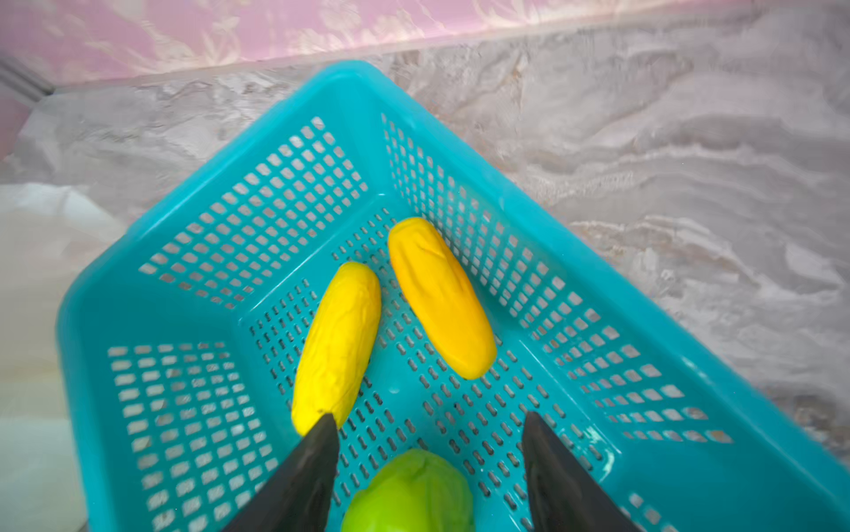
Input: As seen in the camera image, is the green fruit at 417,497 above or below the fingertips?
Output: below
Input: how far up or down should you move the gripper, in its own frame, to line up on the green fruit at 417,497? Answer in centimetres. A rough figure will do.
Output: 10 centimetres down
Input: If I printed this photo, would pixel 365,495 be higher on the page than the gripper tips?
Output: no
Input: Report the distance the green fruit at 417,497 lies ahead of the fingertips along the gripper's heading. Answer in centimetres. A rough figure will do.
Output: 3 centimetres
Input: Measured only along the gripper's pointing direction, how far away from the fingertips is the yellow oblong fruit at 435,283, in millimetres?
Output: 128 millimetres
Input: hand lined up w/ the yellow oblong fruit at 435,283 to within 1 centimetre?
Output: no
